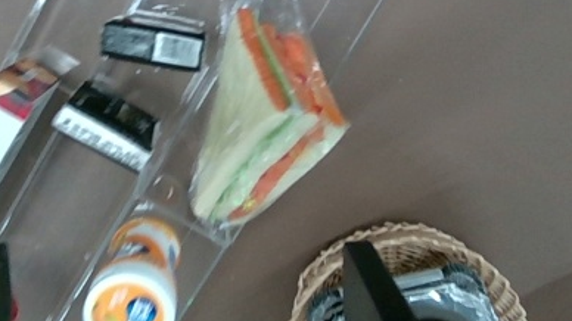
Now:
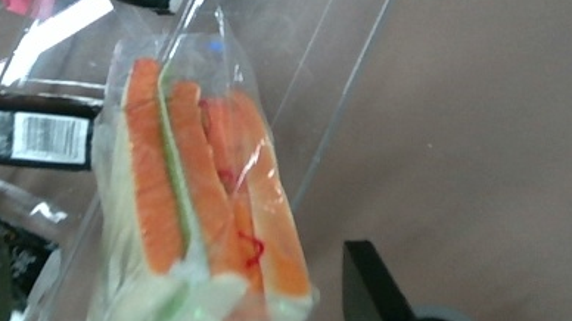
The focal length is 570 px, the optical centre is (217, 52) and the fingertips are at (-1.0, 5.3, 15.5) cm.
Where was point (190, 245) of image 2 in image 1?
[292, 101]
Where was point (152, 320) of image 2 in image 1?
[267, 136]
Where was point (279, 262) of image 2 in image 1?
[329, 113]
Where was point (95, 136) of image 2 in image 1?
[206, 51]
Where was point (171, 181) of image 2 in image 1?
[275, 76]
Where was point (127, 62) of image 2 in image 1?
[231, 8]
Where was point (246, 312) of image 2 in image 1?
[312, 135]
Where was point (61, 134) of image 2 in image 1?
[184, 49]
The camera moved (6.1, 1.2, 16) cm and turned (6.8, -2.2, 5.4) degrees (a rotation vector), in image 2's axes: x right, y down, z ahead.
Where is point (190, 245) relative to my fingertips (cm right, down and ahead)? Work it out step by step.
Same point in image 1: (292, 101)
Lens distortion: small
Without the rotation = (292, 101) rotated by (-6.8, 2.2, -5.4) degrees = (323, 162)
Parallax in x = 323 - 190 = 133 px
Pixels from centre = 323 - 217 = 106 px
Depth = (focal length * move right - pixels from centre * move ahead) / parallax = (570 * 6.1 - 106 * 16) / 133 = (3477 - 1696) / 133 = 1781 / 133 = 13.4 cm
Right of the camera = (x - centre x) * depth / focal length = (190 - 217) * 13.4 / 570 = -0.6 cm
Down from the camera = (y - centre y) * depth / focal length = (245 - 52) * 13.4 / 570 = 4.5 cm
Offset = (right, down, depth) - fingertips = (-0.6, 4.5, 13.4) - (-1.0, 5.3, 15.5) = (0.4, -0.8, -2.1) cm
Would closing now pinch that exact spot? maybe
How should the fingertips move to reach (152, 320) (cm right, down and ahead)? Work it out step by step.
Same point in image 1: (267, 136)
Lens distortion: small
Without the rotation = (267, 136) rotated by (-6.8, 2.2, -5.4) degrees = (302, 201)
Parallax in x = 302 - 152 = 150 px
Pixels from centre = 302 - 217 = 85 px
Depth = (focal length * move right - pixels from centre * move ahead) / parallax = (570 * 6.1 - 85 * 16) / 150 = (3477 - 1360) / 150 = 2117 / 150 = 14.1 cm
Right of the camera = (x - centre x) * depth / focal length = (152 - 217) * 14.1 / 570 = -1.6 cm
Down from the camera = (y - centre y) * depth / focal length = (320 - 52) * 14.1 / 570 = 6.6 cm
Offset = (right, down, depth) - fingertips = (-1.6, 6.6, 14.1) - (-1.0, 5.3, 15.5) = (-0.6, 1.3, -1.4) cm
Would closing now pinch that exact spot? maybe
